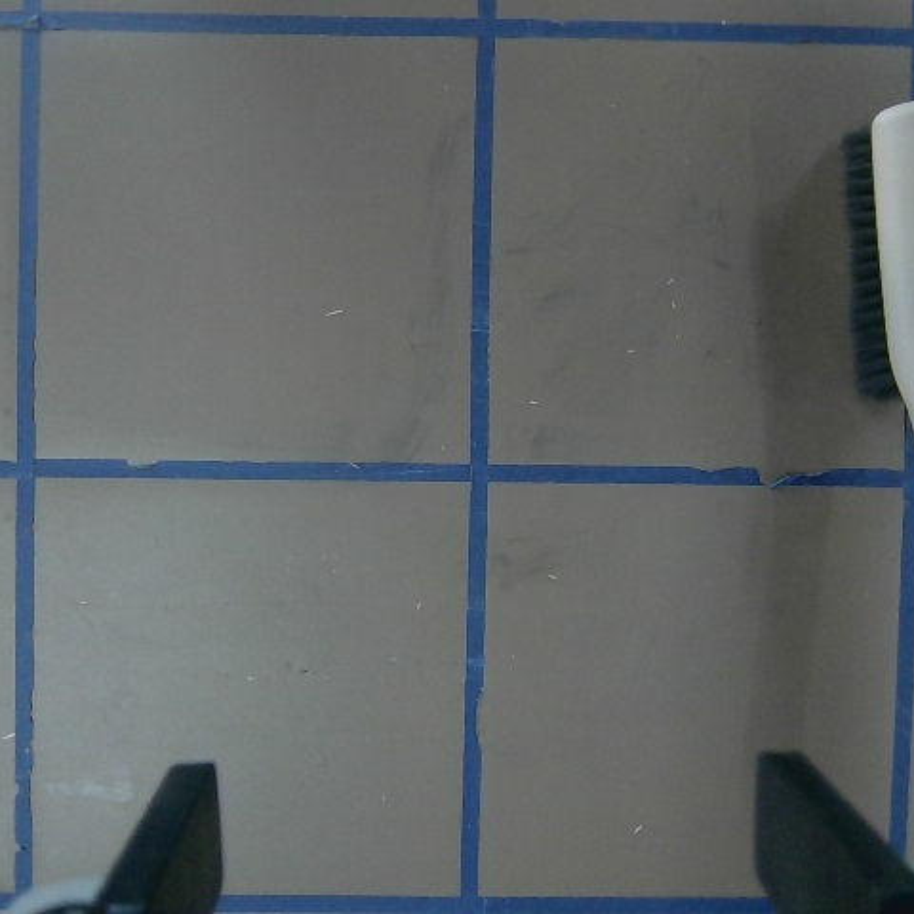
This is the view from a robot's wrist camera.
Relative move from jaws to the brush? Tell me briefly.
Move the gripper 220 millimetres right, 150 millimetres up and 282 millimetres forward.
